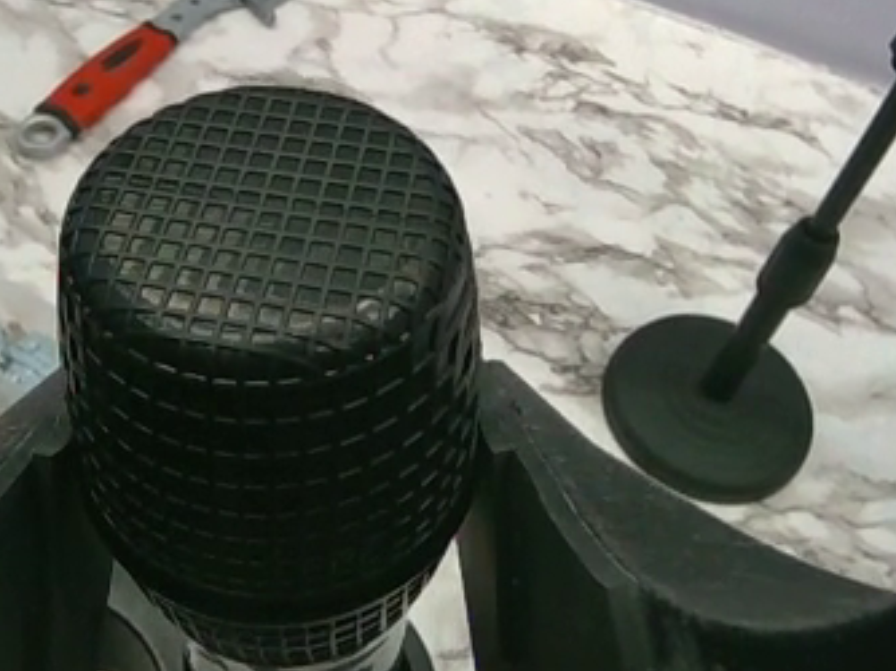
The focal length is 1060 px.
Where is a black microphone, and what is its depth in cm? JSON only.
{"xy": [266, 310], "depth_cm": 9.8}
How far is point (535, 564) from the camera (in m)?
0.099
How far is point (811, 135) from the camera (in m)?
0.703
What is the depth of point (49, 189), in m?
0.637
